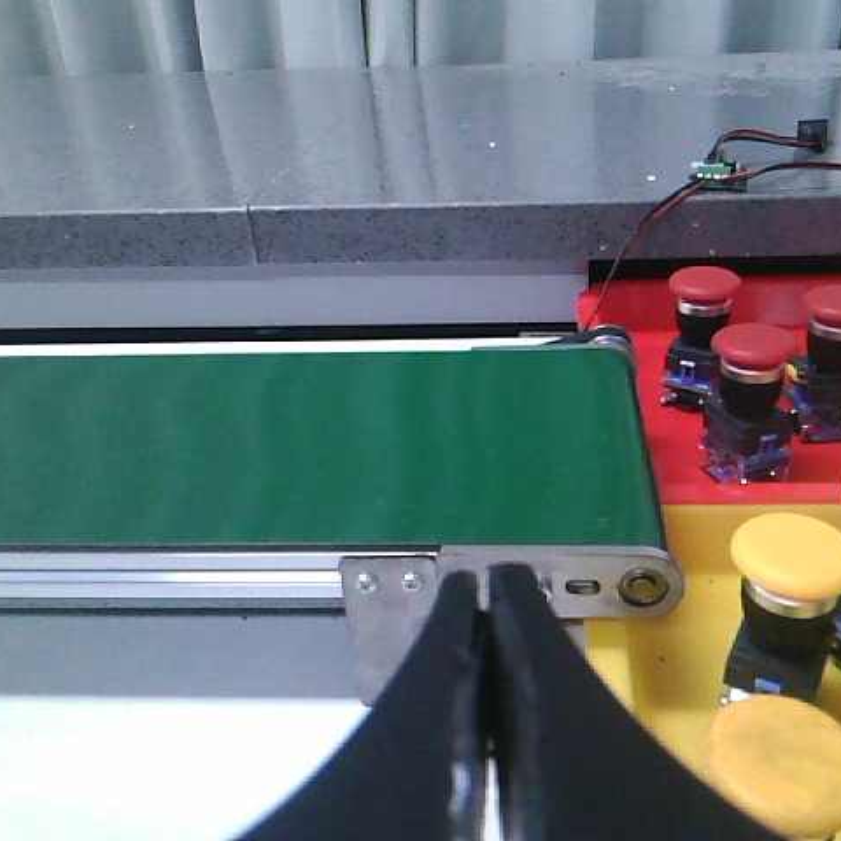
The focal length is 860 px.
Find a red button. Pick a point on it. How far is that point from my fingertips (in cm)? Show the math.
Where the fingertips would meet: pixel (501, 637), depth ≈ 11.7 cm
Red button: pixel (749, 346), depth ≈ 39.2 cm
Forward = object depth - fingertip depth = 39.2 - 11.7 = 27.5 cm
Right of the fingertips ≈ 11.9 cm
Down from the fingertips ≈ -5.7 cm
Straight-line distance = √(forward² + right² + down²) = √(27.5² + 11.9² + (-5.7)²) = 30.5 cm
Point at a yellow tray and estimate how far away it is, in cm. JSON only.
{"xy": [663, 664], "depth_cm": 33.1}
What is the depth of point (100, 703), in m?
0.330
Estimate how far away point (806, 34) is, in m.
1.069
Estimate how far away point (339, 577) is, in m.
0.296
